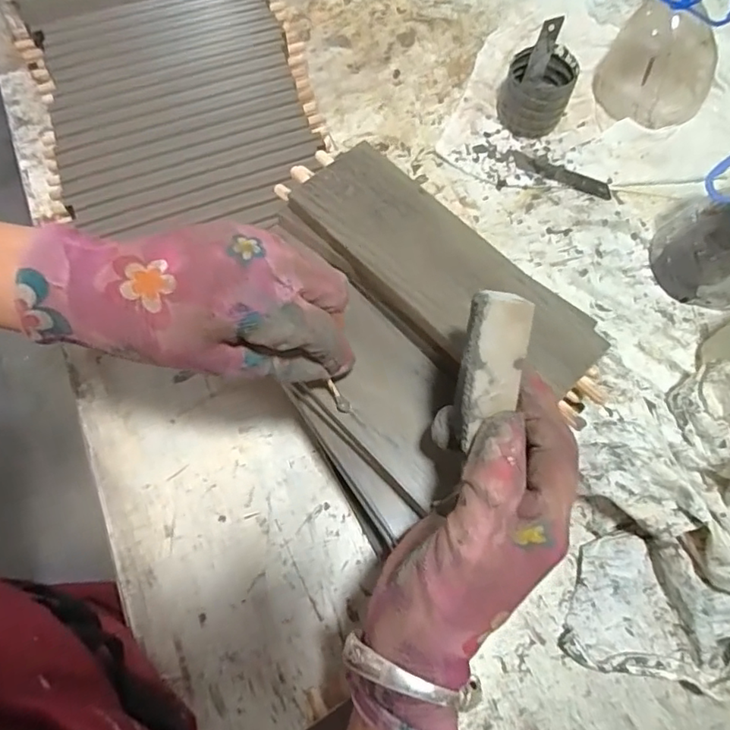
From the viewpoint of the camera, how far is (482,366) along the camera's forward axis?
22.8cm

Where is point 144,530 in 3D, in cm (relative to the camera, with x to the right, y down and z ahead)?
(-15.9, 12.1, 42.2)

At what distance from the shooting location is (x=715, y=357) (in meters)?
0.414

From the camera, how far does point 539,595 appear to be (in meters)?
0.405

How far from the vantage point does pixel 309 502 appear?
0.428 metres

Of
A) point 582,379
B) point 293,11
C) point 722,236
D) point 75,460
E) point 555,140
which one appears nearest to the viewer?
point 582,379

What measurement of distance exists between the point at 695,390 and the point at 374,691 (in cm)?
33.6

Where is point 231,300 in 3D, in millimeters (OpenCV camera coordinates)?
(-59, -29, 254)

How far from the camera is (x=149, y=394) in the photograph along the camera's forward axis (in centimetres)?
46.3

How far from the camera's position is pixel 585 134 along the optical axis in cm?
55.3

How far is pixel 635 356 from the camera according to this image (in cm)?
47.1

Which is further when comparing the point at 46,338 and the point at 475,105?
the point at 475,105

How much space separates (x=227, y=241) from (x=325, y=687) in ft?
0.976

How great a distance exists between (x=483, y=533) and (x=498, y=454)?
3.1 cm

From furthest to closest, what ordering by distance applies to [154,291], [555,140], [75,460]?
[75,460], [555,140], [154,291]

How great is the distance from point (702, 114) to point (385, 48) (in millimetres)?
339

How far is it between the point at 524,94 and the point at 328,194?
28.7 centimetres

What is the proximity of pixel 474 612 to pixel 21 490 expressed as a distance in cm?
146.5

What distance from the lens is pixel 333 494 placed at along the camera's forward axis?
0.431 m

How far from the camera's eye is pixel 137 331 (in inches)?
10.30

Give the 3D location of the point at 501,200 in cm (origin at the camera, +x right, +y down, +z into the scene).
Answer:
(13.2, -15.9, 53.3)

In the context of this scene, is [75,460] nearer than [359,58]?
No

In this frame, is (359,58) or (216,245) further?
(359,58)
